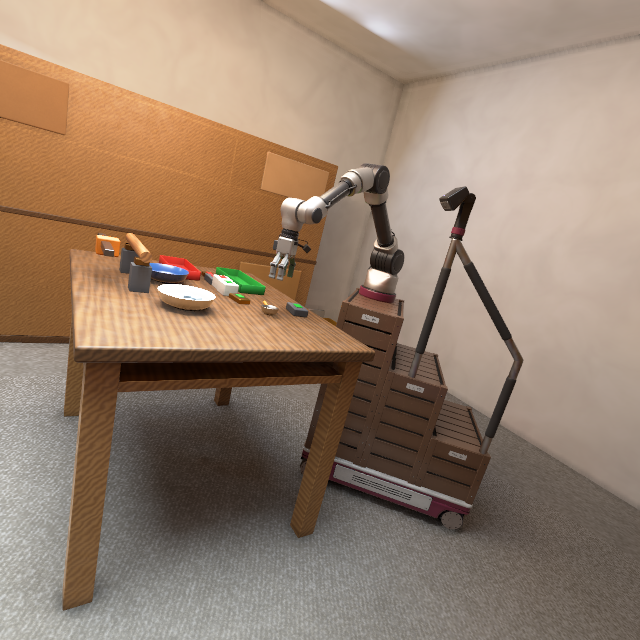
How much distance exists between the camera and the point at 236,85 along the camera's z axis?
3.204 metres

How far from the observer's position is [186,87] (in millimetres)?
3024

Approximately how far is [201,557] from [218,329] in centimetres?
78.6

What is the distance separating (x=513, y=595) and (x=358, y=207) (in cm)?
362.6

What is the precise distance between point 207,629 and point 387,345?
3.578 ft

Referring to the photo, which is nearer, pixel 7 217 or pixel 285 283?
pixel 7 217

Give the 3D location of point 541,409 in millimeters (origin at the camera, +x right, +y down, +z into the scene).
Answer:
(1567, 633, 2721)

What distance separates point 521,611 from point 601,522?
100.4 centimetres

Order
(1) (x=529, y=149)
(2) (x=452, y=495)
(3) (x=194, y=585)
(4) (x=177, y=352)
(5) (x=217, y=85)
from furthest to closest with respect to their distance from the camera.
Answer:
(5) (x=217, y=85)
(1) (x=529, y=149)
(2) (x=452, y=495)
(3) (x=194, y=585)
(4) (x=177, y=352)

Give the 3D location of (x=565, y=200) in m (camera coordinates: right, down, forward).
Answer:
(1.706, -0.830, 2.673)

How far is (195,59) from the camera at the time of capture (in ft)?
9.818

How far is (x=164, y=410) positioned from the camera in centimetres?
205.3

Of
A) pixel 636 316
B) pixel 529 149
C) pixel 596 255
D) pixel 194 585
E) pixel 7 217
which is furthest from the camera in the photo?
pixel 529 149

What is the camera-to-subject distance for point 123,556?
1.220m

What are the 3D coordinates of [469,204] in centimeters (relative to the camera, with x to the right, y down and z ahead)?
(55.6, -43.0, 143.1)

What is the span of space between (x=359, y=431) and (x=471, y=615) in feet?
2.388

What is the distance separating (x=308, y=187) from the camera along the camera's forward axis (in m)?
3.025

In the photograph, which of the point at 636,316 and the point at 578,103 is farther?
the point at 578,103

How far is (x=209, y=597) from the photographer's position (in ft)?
3.812

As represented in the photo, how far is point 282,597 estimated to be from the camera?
3.993 ft

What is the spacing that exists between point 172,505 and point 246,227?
1.993 meters

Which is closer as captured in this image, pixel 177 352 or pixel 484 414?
pixel 177 352

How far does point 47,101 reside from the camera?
206.3 centimetres
